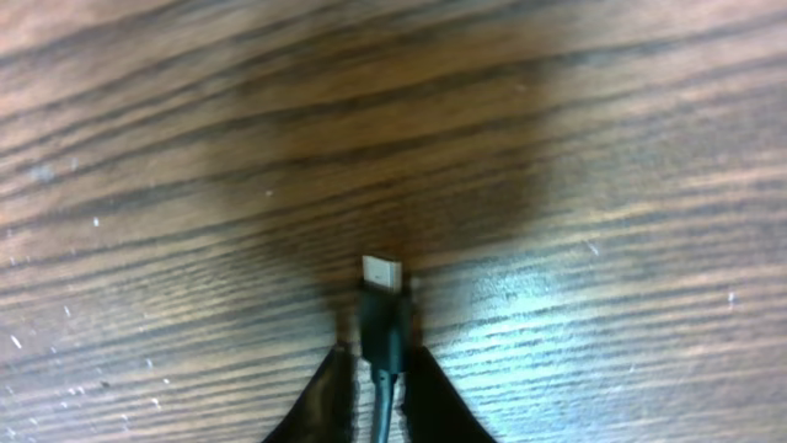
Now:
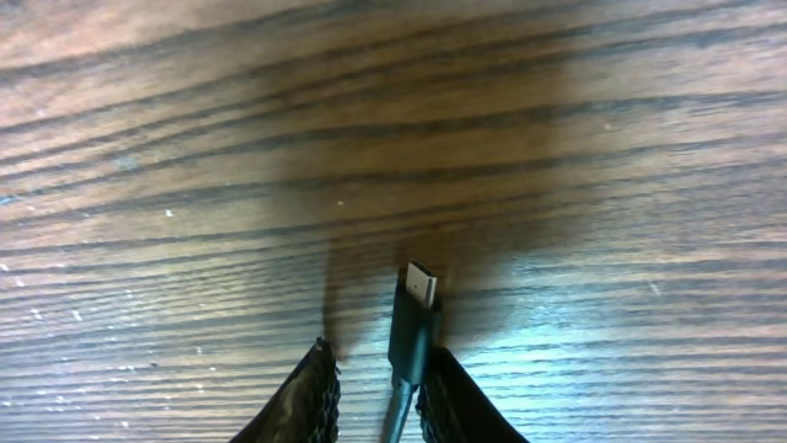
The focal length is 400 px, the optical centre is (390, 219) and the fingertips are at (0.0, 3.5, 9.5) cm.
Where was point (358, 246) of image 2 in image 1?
[294, 236]
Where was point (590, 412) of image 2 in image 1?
[551, 382]
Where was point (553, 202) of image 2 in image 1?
[480, 170]
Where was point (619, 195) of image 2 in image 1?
[543, 156]
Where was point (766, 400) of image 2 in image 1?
[715, 349]
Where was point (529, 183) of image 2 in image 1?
[452, 154]
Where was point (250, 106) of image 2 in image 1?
[161, 101]
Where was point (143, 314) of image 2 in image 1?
[86, 332]
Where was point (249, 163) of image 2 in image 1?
[170, 161]
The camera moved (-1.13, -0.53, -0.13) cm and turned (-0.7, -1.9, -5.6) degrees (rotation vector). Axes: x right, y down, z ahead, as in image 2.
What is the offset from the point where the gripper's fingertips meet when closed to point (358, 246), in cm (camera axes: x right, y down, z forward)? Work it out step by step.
Match in image 1: (294, 236)
Lens distortion: small
Without the rotation = (294, 236) rotated by (0.7, 1.9, 5.6) degrees = (307, 222)
Disparity in x = 307 - 358 = -51 px
Pixels from centre = 307 - 390 = -83 px
Depth = (focal length * move right - pixels from centre * move ahead) / disparity = (400 * (-1.13) - (-83) * (-0.13)) / (-51) = (-452 - 10.79) / (-51) = -462.79 / (-51) = 9.1 cm
Right of the camera = (x - centre x) * depth / focal length = (358 - 390) * 9.1 / 400 = -0.7 cm
Down from the camera = (y - centre y) * depth / focal length = (246 - 219) * 9.1 / 400 = 0.6 cm
From the fingertips = (right, down, depth) - fingertips = (-0.7, 0.6, 9.1) - (0.0, 3.5, 9.5) = (-0.7, -2.9, -0.4) cm
If I closed now, would that point be between the fingertips? no
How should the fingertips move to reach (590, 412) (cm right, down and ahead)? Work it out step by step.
Match in image 1: (551, 382)
Lens distortion: small
Without the rotation = (551, 382) rotated by (0.7, 1.9, 5.6) degrees = (549, 394)
Disparity in x = 549 - 590 = -41 px
Pixels from centre = 549 - 390 = 159 px
Depth = (focal length * move right - pixels from centre * move ahead) / disparity = (400 * (-1.13) - 159 * (-0.13)) / (-41) = (-452 - (-20.67)) / (-41) = -431.33 / (-41) = 10.5 cm
Right of the camera = (x - centre x) * depth / focal length = (590 - 390) * 10.5 / 400 = 5.2 cm
Down from the camera = (y - centre y) * depth / focal length = (412 - 219) * 10.5 / 400 = 5.1 cm
From the fingertips = (right, down, depth) - fingertips = (5.2, 5.1, 10.5) - (0.0, 3.5, 9.5) = (5.2, 1.6, 1.0) cm
If I closed now, would that point be between the fingertips? no
